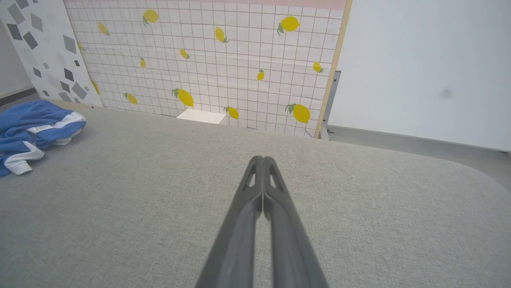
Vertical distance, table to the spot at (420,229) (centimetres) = 0.0
